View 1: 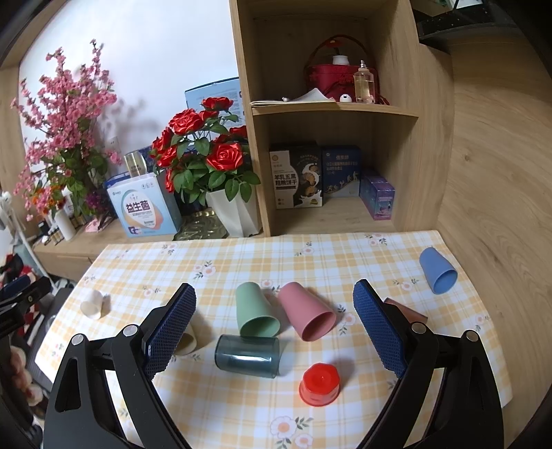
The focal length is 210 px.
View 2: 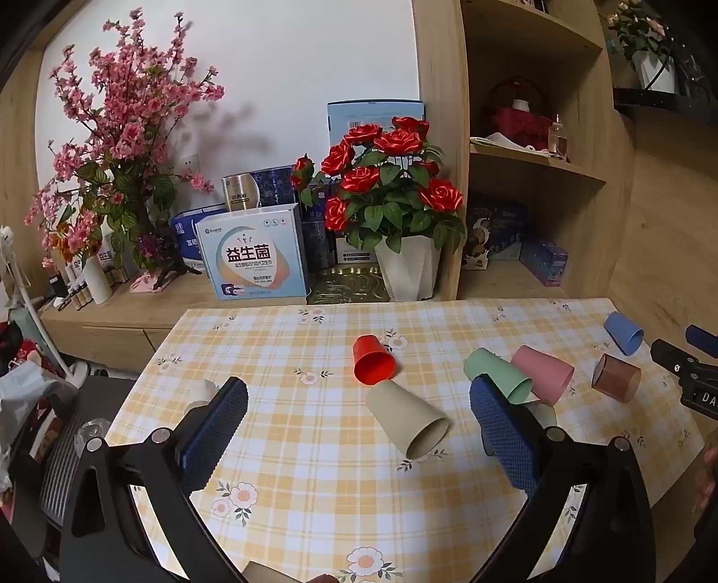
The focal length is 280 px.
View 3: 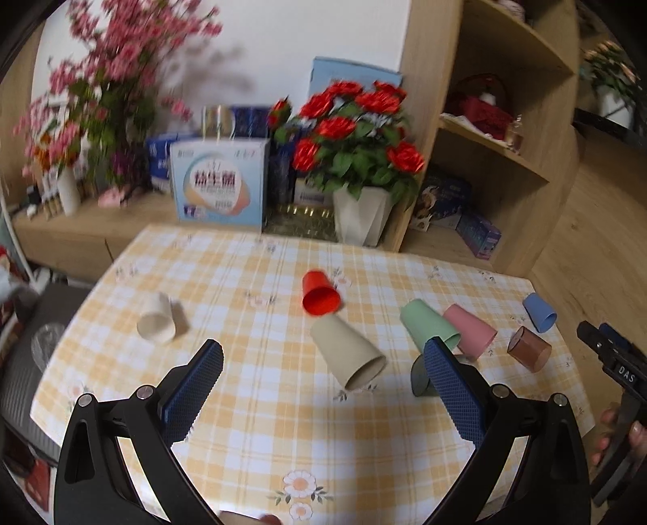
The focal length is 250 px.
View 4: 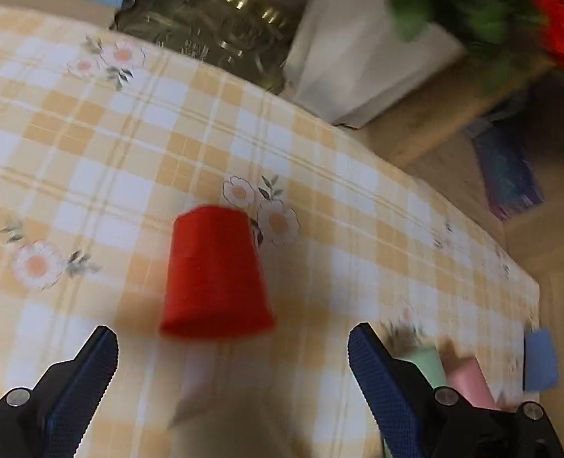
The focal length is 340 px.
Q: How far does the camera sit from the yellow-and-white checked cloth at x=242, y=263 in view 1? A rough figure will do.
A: 21 in
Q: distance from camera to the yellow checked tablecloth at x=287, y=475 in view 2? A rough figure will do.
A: 12 in
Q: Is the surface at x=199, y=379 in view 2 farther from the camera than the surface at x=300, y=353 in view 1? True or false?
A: true
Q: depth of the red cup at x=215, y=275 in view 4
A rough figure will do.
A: 7 in
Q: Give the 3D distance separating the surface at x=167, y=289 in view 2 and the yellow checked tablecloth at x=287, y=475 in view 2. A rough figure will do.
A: 33 in
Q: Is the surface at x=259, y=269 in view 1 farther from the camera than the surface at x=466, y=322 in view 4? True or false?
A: true
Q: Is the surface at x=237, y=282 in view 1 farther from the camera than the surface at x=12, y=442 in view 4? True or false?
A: true
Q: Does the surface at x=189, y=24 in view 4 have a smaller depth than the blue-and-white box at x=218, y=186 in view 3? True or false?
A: true
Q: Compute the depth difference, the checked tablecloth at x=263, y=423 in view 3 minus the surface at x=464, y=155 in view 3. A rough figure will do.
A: -19 in
